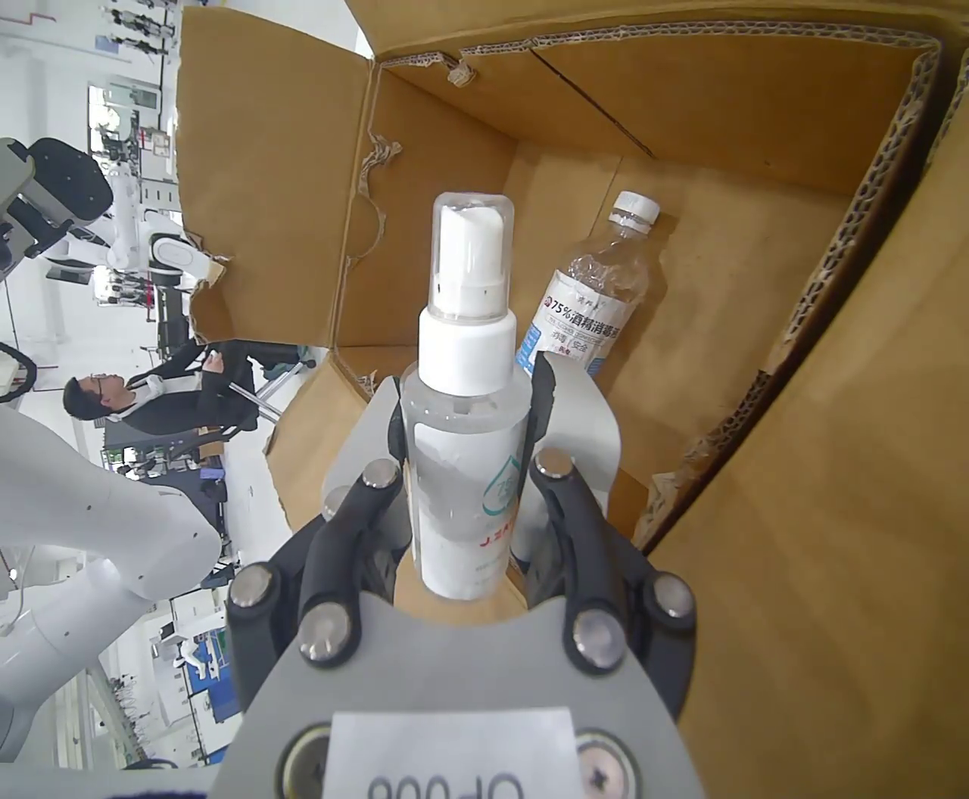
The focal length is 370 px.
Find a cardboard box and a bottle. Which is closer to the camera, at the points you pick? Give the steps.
Cardboard box: at (768, 140), depth ≈ 15.5 cm
Bottle: at (465, 395), depth ≈ 9.1 cm
Compare the depths: 9.1 < 15.5
Closer: bottle
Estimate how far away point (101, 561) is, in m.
0.37
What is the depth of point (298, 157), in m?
0.26
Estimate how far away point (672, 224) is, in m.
0.25
